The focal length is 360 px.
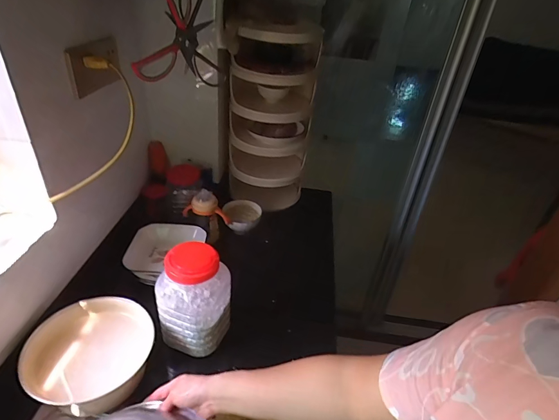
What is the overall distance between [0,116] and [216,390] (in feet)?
1.812

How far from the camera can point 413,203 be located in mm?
1641

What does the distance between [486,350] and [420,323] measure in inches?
71.76

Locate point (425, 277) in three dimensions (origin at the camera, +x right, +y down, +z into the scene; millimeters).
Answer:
(751, 348, 1871)

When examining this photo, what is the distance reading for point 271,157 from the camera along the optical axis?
1070 mm

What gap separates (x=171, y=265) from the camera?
2.095 feet

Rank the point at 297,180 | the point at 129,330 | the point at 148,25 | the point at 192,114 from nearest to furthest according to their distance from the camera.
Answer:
the point at 129,330 < the point at 148,25 < the point at 192,114 < the point at 297,180

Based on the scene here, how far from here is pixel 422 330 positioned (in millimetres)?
1905

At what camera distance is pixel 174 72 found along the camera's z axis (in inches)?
37.21

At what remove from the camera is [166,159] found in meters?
1.095

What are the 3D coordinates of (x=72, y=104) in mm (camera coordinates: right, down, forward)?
(-422, -216, 742)

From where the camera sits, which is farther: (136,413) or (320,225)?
(320,225)

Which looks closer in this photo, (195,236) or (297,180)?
(195,236)

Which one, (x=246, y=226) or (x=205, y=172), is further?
(x=205, y=172)

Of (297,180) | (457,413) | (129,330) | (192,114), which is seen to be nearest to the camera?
(457,413)

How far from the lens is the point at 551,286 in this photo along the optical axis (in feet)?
6.278

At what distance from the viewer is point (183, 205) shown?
103.2 cm

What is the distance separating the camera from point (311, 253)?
5.119 ft

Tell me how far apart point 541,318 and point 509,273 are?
195.5 cm

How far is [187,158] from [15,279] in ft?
1.753

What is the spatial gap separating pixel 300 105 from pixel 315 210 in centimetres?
41.7

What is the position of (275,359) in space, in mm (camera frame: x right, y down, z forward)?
(-17, 679, 1655)

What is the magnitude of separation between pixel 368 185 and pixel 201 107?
716mm
